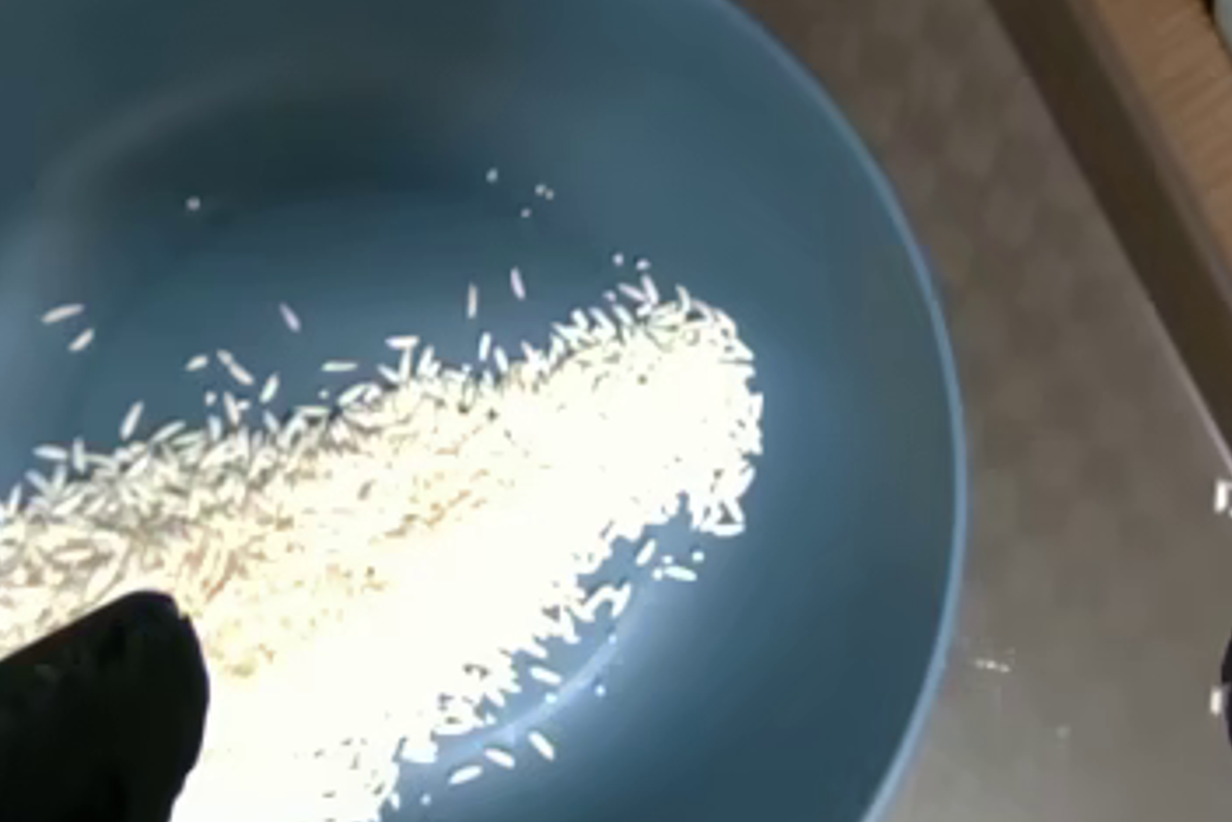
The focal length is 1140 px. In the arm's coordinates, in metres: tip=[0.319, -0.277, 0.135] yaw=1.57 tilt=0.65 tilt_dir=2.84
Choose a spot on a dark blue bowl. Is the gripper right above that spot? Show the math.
Dark blue bowl: at (281, 43)
Where the gripper would land: (556, 538)
Gap right in the picture ≈ -0.056 m
Gap up in the picture ≈ 0.092 m
Picture right, in the arm's axes = (cos(yaw), sin(yaw)) = (cos(1.57), sin(1.57)) = (0.001, 1.000)
Picture up, in the arm's axes = (-sin(yaw), cos(yaw)) = (-1.000, 0.001)
Move = gap right × picture right + gap up × picture up = -0.056 × (0.001, 1.000) + 0.092 × (-1.000, 0.001) = (-0.092, -0.056) m
Goal = tip + move = (0.319, -0.277) + (-0.092, -0.056) = (0.227, -0.333) m
Distance to move = √((-0.092)² + (-0.056)²) = 0.108 m
Lined up (within 0.02 m)? 0.108 ≥ 0.02, so no
